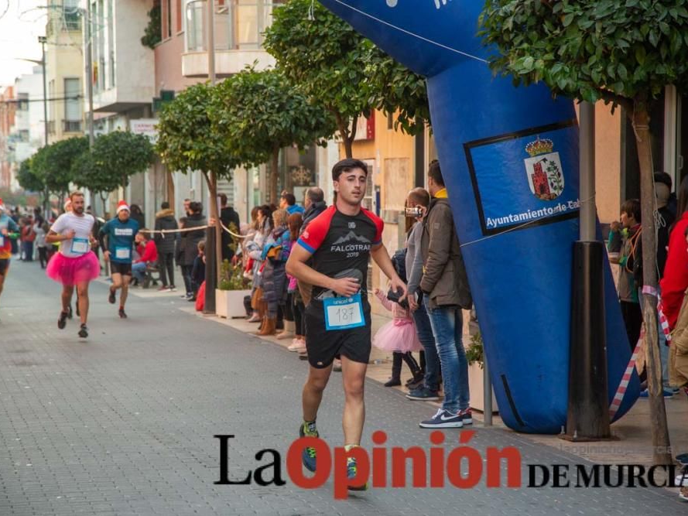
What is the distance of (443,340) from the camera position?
10109 mm

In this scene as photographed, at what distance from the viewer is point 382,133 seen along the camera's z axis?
2218 cm

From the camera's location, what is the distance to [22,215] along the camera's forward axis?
6323cm

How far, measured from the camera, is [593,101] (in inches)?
310

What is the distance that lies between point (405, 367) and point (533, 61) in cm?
649

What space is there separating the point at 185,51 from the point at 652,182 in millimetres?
23298

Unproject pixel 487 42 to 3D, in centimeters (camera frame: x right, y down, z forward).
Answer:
(94, -142, 834)

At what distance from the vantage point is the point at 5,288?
29.7 m

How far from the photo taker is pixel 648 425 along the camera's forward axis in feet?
32.3

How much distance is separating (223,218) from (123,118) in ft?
89.4

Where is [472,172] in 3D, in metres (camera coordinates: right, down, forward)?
(0.94, -0.63, 9.30)

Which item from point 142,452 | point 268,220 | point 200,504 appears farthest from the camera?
point 268,220

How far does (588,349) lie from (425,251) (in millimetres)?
1911

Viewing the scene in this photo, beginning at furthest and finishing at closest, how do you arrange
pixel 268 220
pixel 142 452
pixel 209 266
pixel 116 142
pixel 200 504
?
1. pixel 116 142
2. pixel 209 266
3. pixel 268 220
4. pixel 142 452
5. pixel 200 504

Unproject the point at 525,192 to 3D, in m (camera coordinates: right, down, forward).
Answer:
(1.32, -0.48, 9.21)

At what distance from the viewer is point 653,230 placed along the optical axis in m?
8.19

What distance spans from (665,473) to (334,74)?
7.93m

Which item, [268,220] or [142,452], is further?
[268,220]

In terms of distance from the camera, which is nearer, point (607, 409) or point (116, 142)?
point (607, 409)

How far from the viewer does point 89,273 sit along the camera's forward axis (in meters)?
17.6

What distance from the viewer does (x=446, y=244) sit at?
10039 millimetres

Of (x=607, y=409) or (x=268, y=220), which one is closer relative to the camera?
(x=607, y=409)

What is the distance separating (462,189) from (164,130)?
12.8 m
